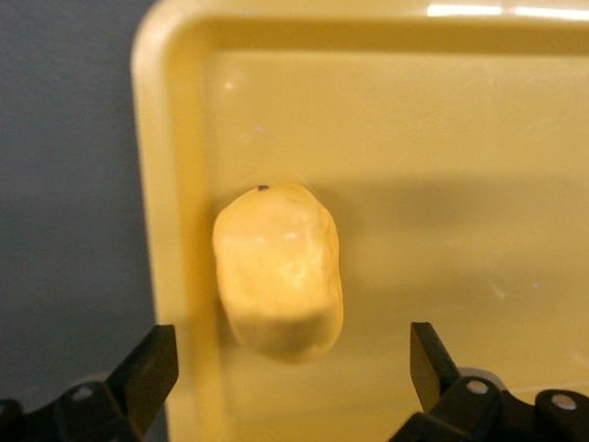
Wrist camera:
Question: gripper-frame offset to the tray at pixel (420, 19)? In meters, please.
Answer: 0.058 meters right, 0.145 meters up, 0.040 meters forward

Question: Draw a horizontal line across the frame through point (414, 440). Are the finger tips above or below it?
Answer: above

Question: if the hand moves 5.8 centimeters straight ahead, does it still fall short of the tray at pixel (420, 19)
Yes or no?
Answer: no

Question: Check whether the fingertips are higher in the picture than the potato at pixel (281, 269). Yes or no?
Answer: no

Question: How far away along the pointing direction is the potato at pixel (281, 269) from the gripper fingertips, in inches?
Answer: 0.5 inches

